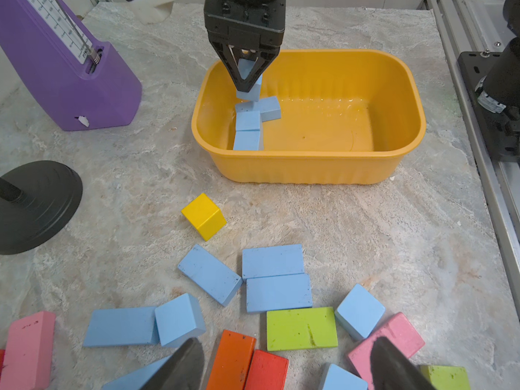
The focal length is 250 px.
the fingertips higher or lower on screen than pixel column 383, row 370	higher
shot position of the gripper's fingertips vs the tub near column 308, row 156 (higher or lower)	lower
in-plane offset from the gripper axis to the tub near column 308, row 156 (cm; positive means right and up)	[2, 2]
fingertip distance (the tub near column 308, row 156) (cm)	16
